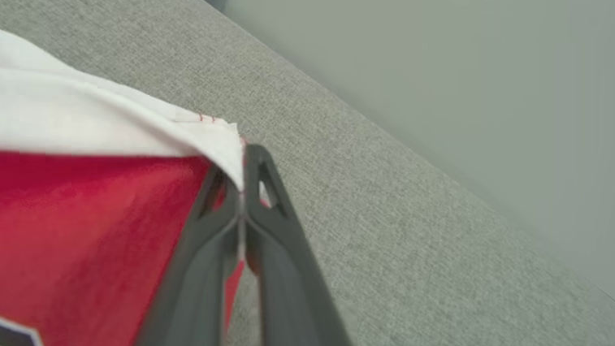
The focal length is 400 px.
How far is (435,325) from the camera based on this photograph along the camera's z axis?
19.1 cm

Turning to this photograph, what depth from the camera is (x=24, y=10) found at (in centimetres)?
15.6

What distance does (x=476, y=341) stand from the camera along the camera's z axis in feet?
0.643

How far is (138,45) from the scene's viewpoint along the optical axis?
0.179m

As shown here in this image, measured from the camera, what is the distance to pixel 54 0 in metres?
0.167

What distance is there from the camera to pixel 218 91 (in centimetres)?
18.8

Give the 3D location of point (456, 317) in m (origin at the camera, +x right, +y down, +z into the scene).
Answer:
(0.063, 0.062, 0.197)

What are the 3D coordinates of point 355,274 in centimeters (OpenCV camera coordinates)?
(1.9, 4.2, 18.0)

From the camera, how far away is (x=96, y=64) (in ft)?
0.531

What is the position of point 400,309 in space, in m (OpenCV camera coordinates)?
(0.037, 0.057, 0.185)

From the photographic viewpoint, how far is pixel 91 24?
0.171 m

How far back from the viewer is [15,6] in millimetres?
154
